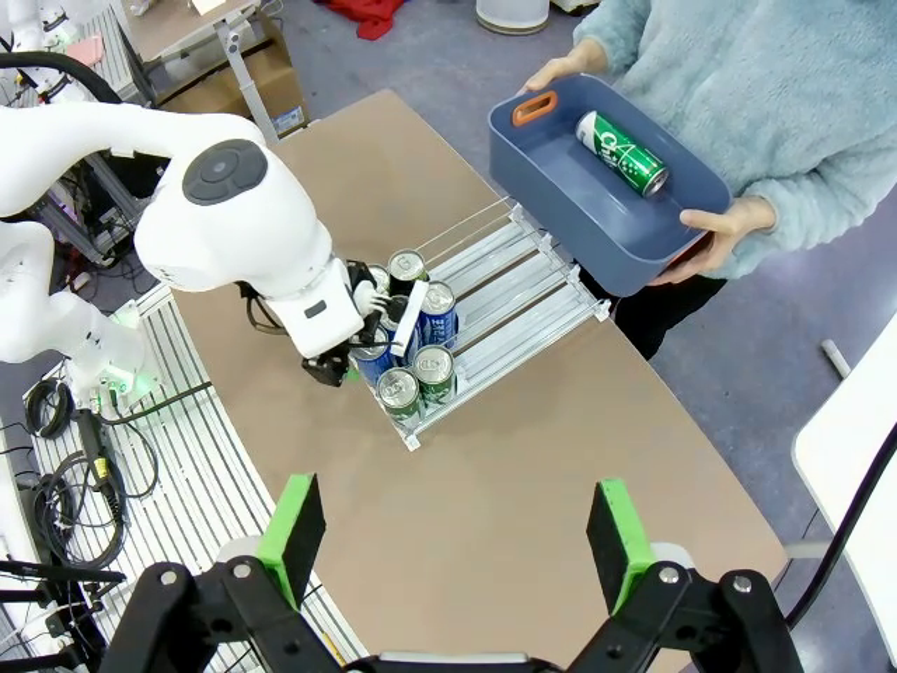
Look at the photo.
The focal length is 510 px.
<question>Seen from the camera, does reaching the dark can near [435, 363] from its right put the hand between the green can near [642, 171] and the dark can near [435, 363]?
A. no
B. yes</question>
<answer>B</answer>
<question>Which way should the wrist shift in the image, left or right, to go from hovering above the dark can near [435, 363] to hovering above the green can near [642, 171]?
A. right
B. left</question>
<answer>A</answer>
